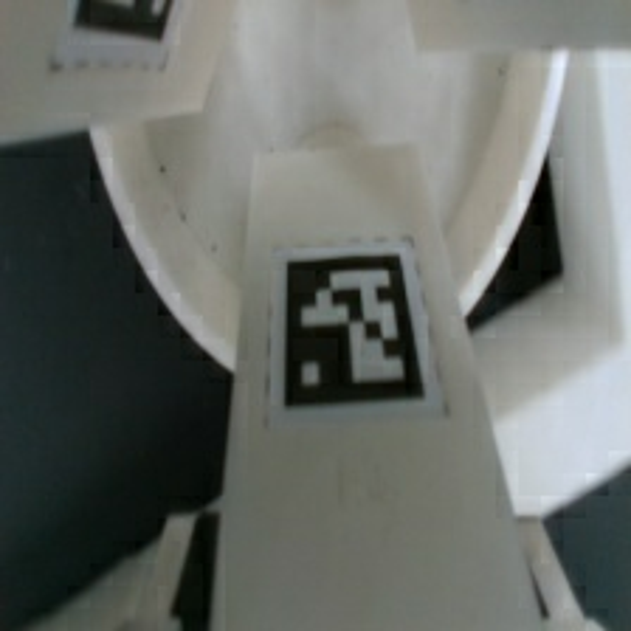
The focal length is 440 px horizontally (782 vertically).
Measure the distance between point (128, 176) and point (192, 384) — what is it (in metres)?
0.053

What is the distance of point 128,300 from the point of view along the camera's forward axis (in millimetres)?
136

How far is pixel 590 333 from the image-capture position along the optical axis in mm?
114

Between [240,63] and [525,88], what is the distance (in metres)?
0.068

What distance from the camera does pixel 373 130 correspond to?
0.384ft

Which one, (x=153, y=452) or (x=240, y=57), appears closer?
(x=240, y=57)

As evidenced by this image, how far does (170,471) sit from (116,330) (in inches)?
1.23

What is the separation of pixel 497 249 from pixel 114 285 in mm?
108

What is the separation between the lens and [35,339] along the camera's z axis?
139 mm

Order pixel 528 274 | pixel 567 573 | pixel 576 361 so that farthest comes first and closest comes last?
pixel 567 573 → pixel 528 274 → pixel 576 361

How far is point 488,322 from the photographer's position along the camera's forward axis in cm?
13.4

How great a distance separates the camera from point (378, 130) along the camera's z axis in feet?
0.383

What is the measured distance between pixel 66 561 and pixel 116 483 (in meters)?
0.028

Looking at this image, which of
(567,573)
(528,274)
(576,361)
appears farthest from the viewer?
(567,573)

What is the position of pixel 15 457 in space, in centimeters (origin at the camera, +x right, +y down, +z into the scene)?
(-10.1, 2.7, 14.7)

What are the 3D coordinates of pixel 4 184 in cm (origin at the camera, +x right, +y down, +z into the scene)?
(-9.1, -2.0, 12.9)

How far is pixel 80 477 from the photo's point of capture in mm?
149

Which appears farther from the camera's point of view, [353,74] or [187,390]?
[187,390]

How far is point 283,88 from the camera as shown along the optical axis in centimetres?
11.6

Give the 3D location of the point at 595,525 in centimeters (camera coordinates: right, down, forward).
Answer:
(9.4, 4.1, 15.2)

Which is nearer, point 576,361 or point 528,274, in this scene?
point 576,361

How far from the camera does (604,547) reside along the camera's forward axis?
0.504 ft

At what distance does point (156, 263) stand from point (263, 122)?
0.036 metres
